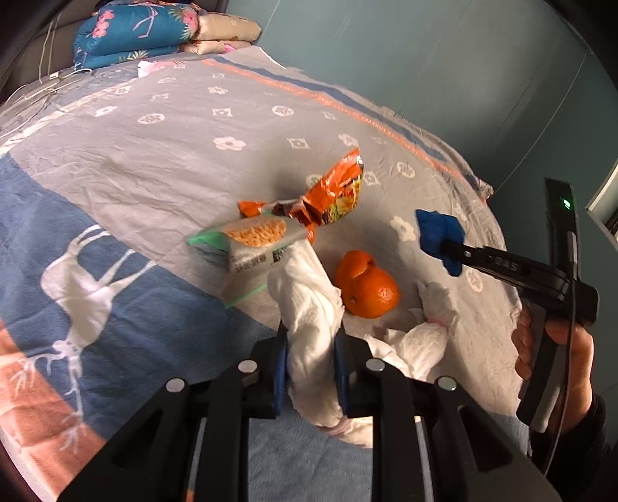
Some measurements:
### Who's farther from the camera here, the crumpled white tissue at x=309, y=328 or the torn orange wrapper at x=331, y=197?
The torn orange wrapper is the more distant one.

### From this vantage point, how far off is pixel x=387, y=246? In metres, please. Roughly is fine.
Depth: 0.28 metres.

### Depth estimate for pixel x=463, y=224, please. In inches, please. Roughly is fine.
Depth: 16 inches.

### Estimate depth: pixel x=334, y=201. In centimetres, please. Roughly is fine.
Estimated at 25 centimetres.

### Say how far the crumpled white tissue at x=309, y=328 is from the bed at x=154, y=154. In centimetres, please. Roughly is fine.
That's roughly 29 centimetres.

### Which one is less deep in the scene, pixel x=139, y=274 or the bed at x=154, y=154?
Looks like pixel x=139, y=274.

